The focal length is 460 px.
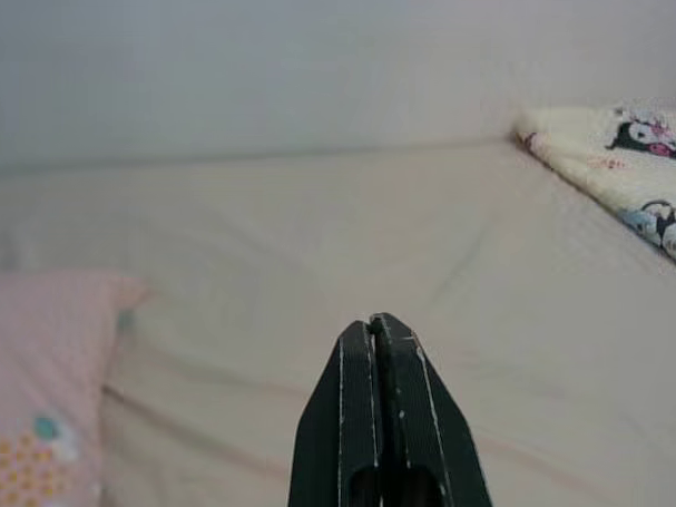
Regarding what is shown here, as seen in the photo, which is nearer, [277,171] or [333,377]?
[333,377]

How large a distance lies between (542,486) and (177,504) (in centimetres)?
36.2

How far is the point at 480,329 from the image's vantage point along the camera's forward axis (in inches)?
24.29

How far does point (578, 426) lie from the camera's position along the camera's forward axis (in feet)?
1.699

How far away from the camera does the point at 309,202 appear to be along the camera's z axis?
809mm

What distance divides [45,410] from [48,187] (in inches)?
21.40

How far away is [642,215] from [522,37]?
439mm

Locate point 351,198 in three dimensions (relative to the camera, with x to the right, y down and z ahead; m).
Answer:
(0.024, -0.099, 0.830)

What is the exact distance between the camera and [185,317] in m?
0.584

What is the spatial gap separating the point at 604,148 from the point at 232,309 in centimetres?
89.3

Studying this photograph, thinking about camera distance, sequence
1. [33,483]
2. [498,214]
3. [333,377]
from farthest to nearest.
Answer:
[498,214] > [33,483] > [333,377]

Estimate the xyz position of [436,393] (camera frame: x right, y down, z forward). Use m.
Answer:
(0.017, 0.024, 0.078)

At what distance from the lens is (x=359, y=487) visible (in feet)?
0.215

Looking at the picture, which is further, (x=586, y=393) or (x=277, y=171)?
(x=277, y=171)

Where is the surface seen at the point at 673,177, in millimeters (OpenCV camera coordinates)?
(698, -158, 936)

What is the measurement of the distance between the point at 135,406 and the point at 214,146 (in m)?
0.539

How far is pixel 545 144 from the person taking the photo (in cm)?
102.4

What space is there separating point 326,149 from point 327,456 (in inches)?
36.15

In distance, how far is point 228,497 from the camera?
1.401 feet

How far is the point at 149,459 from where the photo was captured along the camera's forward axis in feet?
1.466

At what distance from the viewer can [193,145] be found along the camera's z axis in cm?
86.5

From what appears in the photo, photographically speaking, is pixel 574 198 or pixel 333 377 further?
pixel 574 198

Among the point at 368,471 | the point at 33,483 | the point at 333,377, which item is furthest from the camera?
the point at 33,483
